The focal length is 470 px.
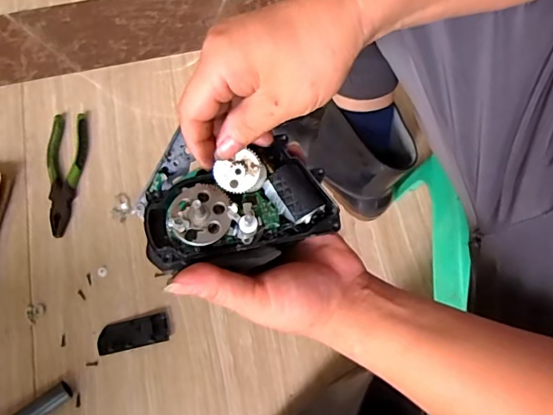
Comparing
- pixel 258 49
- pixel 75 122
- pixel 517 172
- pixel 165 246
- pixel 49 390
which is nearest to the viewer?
pixel 258 49

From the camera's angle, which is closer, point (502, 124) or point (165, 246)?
point (165, 246)

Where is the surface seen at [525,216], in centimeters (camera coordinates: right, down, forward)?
(17.5, 0.7, 33.4)

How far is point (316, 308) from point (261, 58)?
6.01 inches

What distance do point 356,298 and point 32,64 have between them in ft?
2.408

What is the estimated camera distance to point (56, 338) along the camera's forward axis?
646 mm

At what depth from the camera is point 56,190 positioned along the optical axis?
703mm

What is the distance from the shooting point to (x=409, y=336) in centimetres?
28.5

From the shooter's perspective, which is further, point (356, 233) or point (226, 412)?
point (356, 233)

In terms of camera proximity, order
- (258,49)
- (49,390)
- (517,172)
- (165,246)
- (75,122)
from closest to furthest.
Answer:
(258,49) < (165,246) < (517,172) < (49,390) < (75,122)

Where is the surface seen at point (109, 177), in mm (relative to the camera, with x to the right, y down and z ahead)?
(-259, -46, 719)

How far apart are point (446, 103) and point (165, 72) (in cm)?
50.8

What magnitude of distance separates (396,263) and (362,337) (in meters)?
0.408

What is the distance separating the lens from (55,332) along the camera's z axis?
0.650m

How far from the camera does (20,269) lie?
672 mm

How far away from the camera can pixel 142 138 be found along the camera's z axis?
74.7 centimetres

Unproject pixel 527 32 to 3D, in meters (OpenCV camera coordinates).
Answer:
(0.193, -0.135, 0.364)

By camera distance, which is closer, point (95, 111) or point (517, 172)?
point (517, 172)

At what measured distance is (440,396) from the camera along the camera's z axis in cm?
27.1

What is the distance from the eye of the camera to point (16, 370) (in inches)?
24.86

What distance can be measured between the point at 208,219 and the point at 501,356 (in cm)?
19.2

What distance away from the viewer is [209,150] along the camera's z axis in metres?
0.300

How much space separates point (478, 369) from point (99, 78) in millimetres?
728
